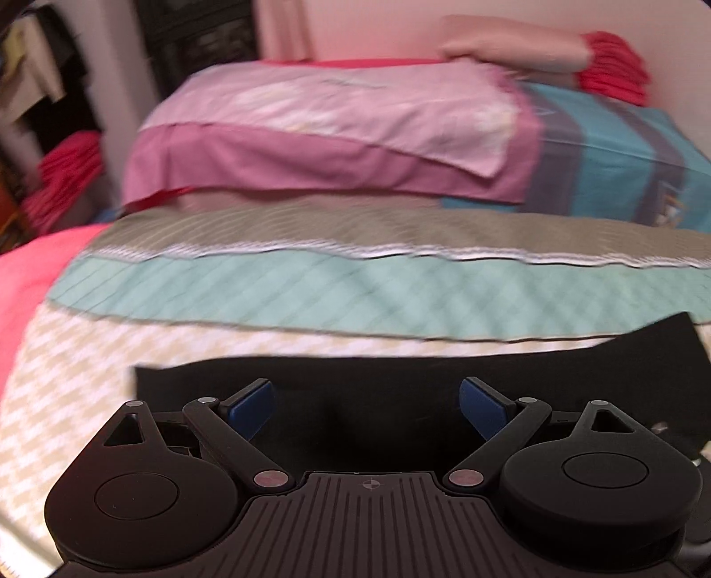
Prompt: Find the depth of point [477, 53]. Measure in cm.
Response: 72.1 cm

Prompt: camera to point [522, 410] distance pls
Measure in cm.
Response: 9.9 cm

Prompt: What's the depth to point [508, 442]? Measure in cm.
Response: 7.4 cm

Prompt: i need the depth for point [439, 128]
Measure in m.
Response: 0.627 m

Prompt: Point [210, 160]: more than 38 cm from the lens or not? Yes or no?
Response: yes

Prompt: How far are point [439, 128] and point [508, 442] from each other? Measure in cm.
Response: 69.4 cm

